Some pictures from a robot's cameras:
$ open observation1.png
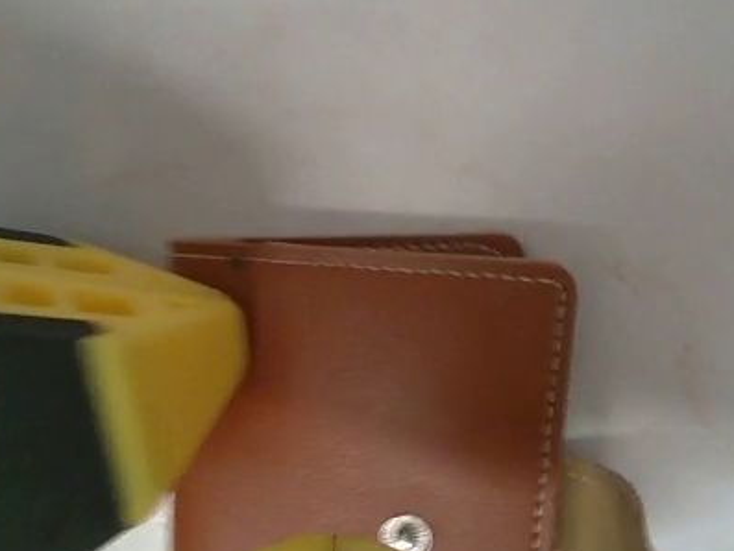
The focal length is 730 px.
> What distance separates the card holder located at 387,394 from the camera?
13.4 centimeters.
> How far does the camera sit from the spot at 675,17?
13.2 centimeters.
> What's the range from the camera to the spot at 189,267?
14.6 centimeters.
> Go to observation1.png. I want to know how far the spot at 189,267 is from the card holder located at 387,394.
4.8 centimeters.
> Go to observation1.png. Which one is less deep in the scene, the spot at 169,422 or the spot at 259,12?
The spot at 169,422.
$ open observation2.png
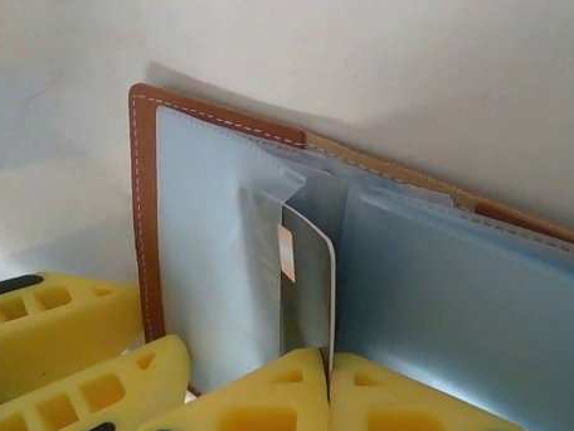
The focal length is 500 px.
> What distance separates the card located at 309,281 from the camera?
10.6 centimeters.
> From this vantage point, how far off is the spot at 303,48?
10.9 centimeters.
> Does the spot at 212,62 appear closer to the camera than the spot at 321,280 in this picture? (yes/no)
No.
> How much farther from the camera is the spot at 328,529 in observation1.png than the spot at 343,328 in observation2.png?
2.5 centimeters.
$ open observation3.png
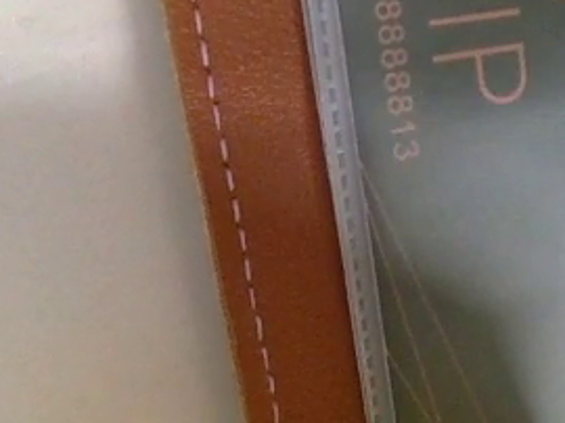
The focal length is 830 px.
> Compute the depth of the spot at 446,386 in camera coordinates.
8.6 centimeters.
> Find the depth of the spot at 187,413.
8.5 centimeters.
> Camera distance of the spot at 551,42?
8.1 centimeters.
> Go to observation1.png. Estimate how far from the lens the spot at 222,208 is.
15.5 centimeters.
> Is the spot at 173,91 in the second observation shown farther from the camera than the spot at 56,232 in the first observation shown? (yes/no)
No.
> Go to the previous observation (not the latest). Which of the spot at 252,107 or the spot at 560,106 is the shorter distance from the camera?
The spot at 560,106.
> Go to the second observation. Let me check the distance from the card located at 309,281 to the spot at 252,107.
4.7 centimeters.
